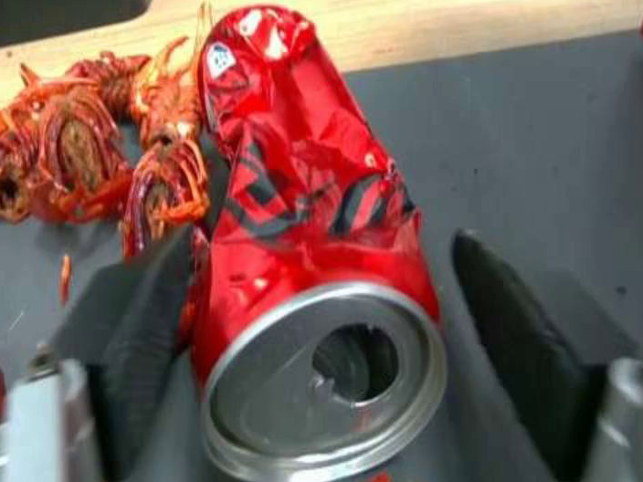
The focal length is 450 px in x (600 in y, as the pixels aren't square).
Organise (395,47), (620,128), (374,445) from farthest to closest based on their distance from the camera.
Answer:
(395,47) → (620,128) → (374,445)

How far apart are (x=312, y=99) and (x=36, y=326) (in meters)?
0.12

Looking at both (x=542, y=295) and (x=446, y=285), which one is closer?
(x=542, y=295)

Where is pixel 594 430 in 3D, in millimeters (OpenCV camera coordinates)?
(46, 24, 80)

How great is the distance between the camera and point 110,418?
0.07 m

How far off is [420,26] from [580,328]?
0.812ft

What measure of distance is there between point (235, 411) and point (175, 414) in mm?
43

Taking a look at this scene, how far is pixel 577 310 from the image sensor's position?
0.291ft

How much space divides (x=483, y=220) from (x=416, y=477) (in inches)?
3.37

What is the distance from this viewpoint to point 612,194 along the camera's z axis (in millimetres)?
174

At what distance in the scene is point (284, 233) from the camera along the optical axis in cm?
9.9

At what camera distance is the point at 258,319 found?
3.14 inches

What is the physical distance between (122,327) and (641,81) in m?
0.25

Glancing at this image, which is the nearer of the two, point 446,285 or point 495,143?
point 446,285

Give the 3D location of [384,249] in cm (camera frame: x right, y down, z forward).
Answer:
(1.3, 0.1, 9.4)

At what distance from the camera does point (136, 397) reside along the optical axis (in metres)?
0.08

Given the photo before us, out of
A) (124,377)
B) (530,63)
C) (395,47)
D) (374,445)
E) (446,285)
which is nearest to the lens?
(124,377)

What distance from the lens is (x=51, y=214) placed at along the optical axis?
0.600 ft

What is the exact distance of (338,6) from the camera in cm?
34.5

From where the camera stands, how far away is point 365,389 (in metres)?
0.10

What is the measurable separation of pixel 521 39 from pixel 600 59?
44mm

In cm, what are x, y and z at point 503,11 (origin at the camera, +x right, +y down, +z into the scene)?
(12.1, -11.6, 30.6)
